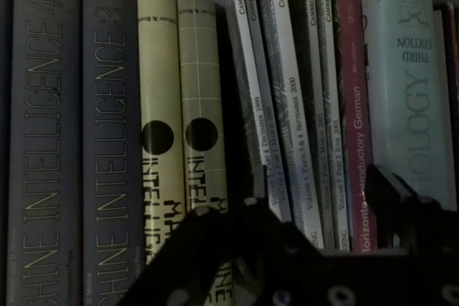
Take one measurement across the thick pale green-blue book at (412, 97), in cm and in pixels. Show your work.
Real size ~ 4.3 cm
Edge pixels: (369, 102), (440, 95)
Apparent size = sqrt((440 - 369)**2 + (102 - 95)**2) = 71 px
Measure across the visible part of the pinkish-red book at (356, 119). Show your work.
Real size ~ 1.6 cm
Edge pixels: (344, 121), (369, 119)
Apparent size = sqrt((369 - 344)**2 + (121 - 119)**2) = 25 px
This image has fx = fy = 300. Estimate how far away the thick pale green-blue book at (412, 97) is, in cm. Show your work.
Depth = focal length * real size / apparent size = 300 * 4.3 / 71 = 18.2 cm
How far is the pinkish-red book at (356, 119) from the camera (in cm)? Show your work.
Depth = focal length * real size / apparent size = 300 * 1.6 / 25 = 19.2 cm
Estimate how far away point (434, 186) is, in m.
0.182
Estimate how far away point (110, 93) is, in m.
0.199
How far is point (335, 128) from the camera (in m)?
0.179
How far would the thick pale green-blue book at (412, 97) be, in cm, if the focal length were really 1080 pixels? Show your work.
Depth = focal length * real size / apparent size = 1080 * 4.3 / 71 = 65.4 cm
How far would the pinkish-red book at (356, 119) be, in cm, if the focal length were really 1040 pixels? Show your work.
Depth = focal length * real size / apparent size = 1040 * 1.6 / 25 = 66.6 cm
